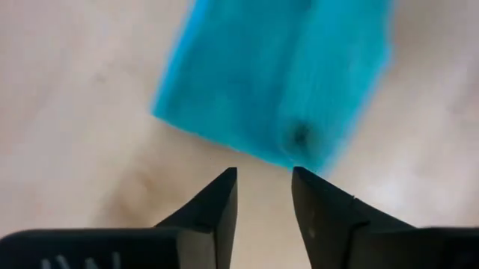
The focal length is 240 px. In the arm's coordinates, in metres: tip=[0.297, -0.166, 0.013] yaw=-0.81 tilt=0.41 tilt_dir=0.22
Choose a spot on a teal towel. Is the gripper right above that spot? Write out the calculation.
Teal towel: pixel (278, 60)
Going straight down, the gripper lands at: (252, 172)
Error right in the picture ≈ 0.014 m
Error up in the picture ≈ 0.060 m
Picture right, in the arm's axes = (cos(yaw), sin(yaw)) = (cos(-0.81), sin(-0.81)) = (0.689, -0.724)
Picture up, in the arm's axes = (-sin(yaw), cos(yaw)) = (0.724, 0.689)
Move = error right × picture right + error up × picture up = 0.014 × (0.689, -0.724) + 0.060 × (0.724, 0.689) = (0.053, 0.031) m
New position = tip + move = (0.297, -0.166) + (0.053, 0.031) = (0.350, -0.135) m
Length of the move = √(0.053² + 0.031²) = 0.061 m
Lined up (within 0.02 m)? 0.061 ≥ 0.02, so no
